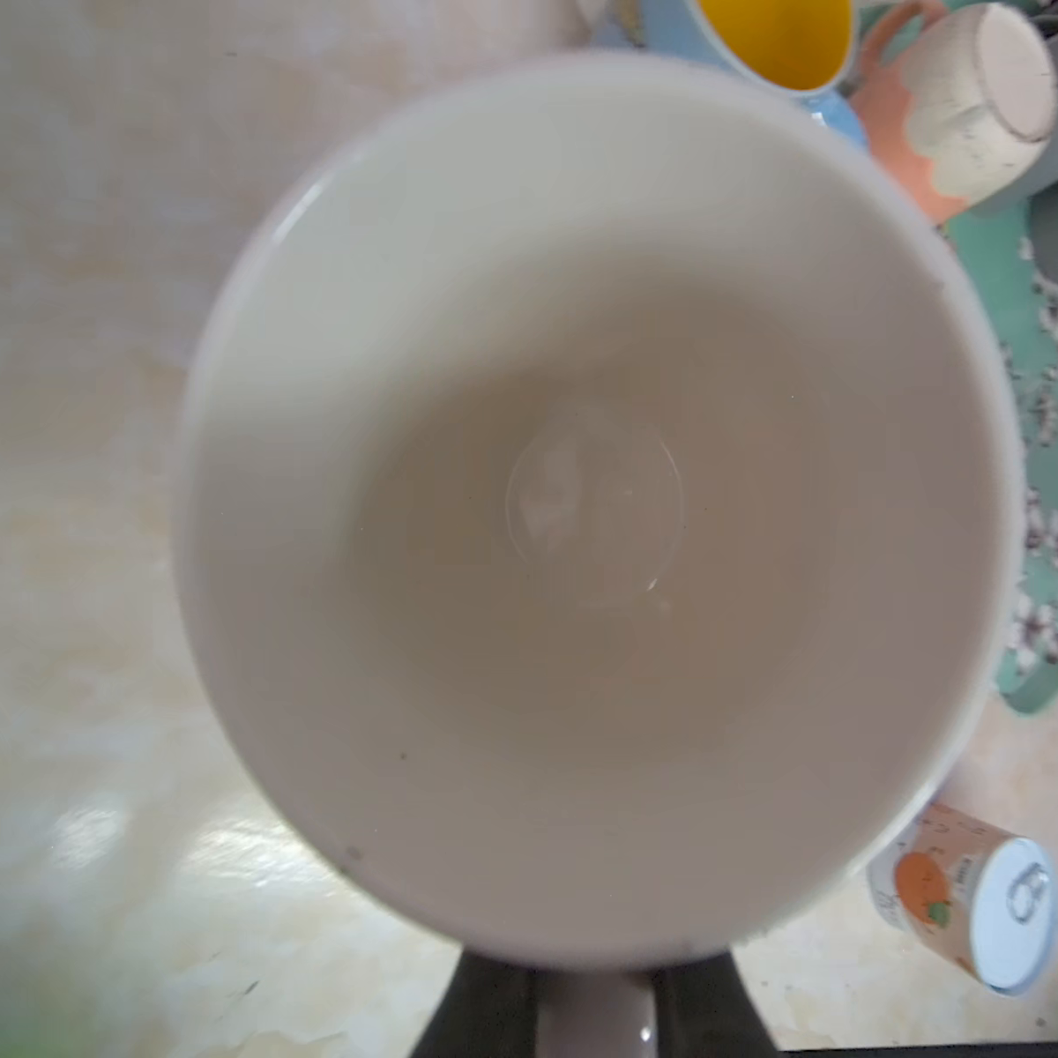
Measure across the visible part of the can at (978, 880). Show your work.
Physical size ≈ 7.2 cm
Opposite edges: (933, 951), (1010, 833)
Size in the image = sqrt((1010 - 933)^2 + (951 - 833)^2) = 141 px
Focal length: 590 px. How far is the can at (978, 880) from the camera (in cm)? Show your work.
Depth = focal length * physical size / size in the image = 590 * 7.2 / 141 = 30.1 cm
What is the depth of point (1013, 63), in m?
0.296
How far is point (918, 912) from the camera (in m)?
0.323
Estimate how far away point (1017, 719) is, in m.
0.409
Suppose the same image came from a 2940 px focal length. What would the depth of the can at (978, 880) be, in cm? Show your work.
Depth = focal length * physical size / size in the image = 2940 * 7.2 / 141 = 150.1 cm
